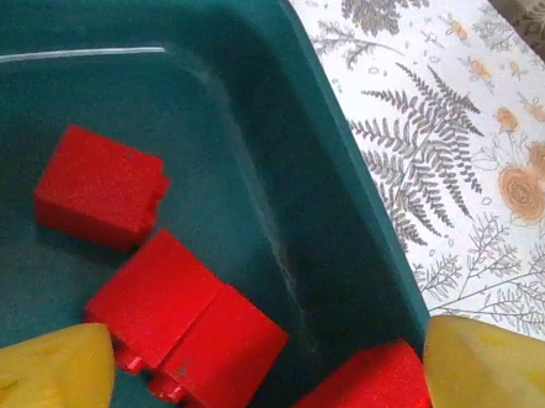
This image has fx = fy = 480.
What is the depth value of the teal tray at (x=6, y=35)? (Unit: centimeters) Its depth is about 20.3 centimeters.
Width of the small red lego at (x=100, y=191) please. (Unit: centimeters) Probably around 4.3 centimeters.
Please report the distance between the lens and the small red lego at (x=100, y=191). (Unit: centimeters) Looks like 17.7 centimeters.
